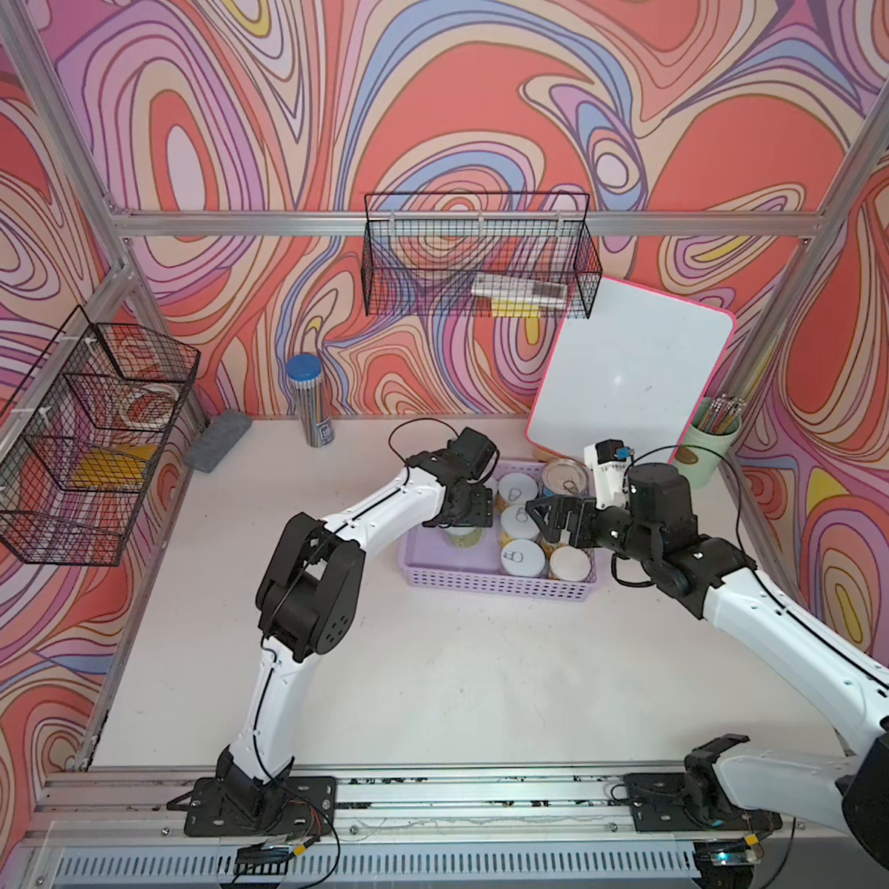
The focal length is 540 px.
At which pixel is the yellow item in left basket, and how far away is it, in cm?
(109, 467), 72.8 cm
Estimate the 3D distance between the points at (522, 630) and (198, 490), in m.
0.70
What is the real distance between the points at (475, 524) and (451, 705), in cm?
28.3
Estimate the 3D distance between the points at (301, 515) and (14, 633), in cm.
49.0
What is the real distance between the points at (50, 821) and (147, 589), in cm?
37.5
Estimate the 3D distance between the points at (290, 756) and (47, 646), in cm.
41.6
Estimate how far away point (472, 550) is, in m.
0.98
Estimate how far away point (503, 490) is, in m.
1.03
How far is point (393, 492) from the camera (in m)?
0.65
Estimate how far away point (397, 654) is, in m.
0.91
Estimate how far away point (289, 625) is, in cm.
58.2
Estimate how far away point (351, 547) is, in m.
0.56
